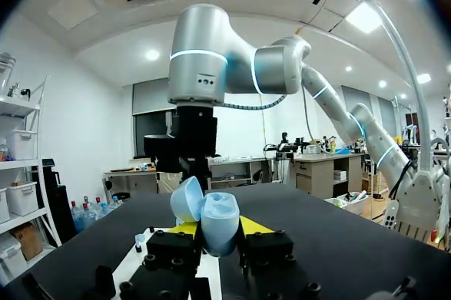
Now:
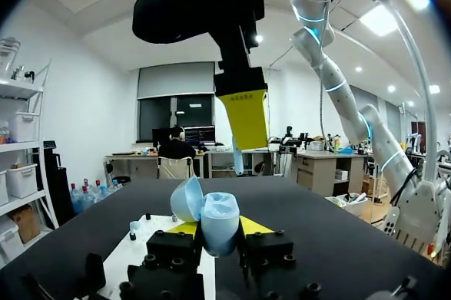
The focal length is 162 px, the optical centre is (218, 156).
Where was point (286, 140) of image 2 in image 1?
[283, 146]
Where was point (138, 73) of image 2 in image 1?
[132, 88]
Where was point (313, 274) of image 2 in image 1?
[313, 274]
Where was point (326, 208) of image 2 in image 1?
[326, 208]
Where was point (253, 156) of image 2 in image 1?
[251, 164]
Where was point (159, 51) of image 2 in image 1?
[151, 66]
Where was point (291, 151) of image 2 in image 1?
[288, 157]
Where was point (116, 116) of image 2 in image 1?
[112, 132]
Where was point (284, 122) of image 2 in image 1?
[279, 129]
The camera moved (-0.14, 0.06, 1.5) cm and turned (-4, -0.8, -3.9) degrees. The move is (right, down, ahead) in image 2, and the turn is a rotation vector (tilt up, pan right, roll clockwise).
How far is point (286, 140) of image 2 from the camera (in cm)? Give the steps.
In image 1: (283, 146)
Lens distortion: too large to triangulate
Depth ≈ 196.7 cm
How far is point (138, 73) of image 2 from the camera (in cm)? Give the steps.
In image 1: (132, 88)
Lens distortion: too large to triangulate
Depth ≈ 277.7 cm
